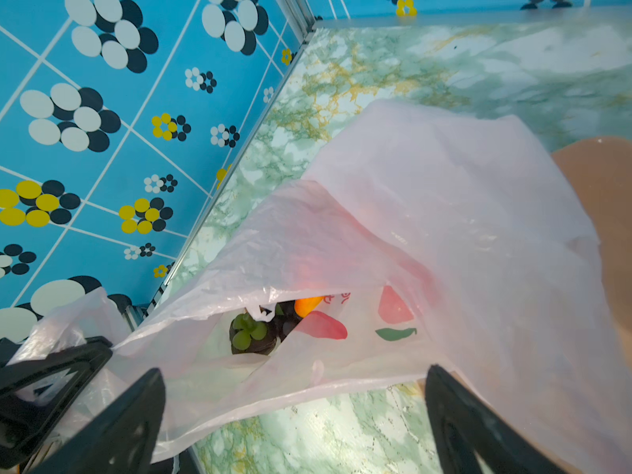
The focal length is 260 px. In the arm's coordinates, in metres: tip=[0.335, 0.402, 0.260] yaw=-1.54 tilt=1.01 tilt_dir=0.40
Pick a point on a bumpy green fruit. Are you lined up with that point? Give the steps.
Bumpy green fruit: at (244, 335)
Going straight down, the gripper lands at: (404, 369)
Gap right in the picture ≈ -0.153 m
Gap up in the picture ≈ 0.034 m
Picture right, in the arm's axes = (cos(yaw), sin(yaw)) = (cos(-1.54), sin(-1.54)) = (0.031, -1.000)
Picture up, in the arm's axes = (-sin(yaw), cos(yaw)) = (1.000, 0.031)
Move = gap right × picture right + gap up × picture up = -0.153 × (0.031, -1.000) + 0.034 × (1.000, 0.031) = (0.029, 0.154) m
New position = tip + move = (0.335, 0.402) + (0.029, 0.154) = (0.364, 0.556) m
Length of the move = √(0.029² + 0.154²) = 0.157 m
Lined up (within 0.02 m)? 0.157 ≥ 0.02, so no
